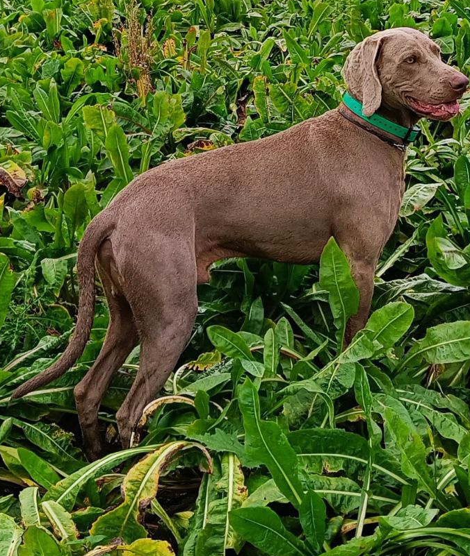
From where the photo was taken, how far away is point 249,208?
10.5ft

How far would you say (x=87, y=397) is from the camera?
329 cm

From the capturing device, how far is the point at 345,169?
3.30 metres

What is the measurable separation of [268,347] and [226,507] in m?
0.75

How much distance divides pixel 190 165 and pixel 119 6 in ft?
18.3

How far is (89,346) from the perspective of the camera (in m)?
3.49

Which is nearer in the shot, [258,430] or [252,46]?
[258,430]

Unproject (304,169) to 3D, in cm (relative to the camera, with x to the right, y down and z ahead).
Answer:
(29, -46, 330)

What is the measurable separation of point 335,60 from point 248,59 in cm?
96

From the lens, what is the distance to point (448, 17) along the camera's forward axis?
6.42 m

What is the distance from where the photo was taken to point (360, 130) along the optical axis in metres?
3.38

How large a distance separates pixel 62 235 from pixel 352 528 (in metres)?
2.27

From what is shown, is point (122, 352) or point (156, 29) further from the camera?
point (156, 29)

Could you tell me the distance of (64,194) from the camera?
4079 millimetres

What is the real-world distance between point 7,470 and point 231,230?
52.7 inches

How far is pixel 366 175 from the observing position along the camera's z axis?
3296mm

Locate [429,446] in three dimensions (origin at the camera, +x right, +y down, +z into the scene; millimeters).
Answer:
(719, 625, 2899)

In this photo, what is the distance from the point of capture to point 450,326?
3.09 m

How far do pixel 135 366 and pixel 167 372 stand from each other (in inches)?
18.9

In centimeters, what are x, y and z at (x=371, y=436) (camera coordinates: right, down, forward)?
(46, 53, 263)

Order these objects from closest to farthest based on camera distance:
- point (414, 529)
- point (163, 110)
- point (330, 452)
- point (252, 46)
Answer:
point (414, 529) → point (330, 452) → point (163, 110) → point (252, 46)

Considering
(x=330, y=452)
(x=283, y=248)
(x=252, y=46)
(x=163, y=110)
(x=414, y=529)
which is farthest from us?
(x=252, y=46)

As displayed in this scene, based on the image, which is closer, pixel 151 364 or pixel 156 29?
pixel 151 364
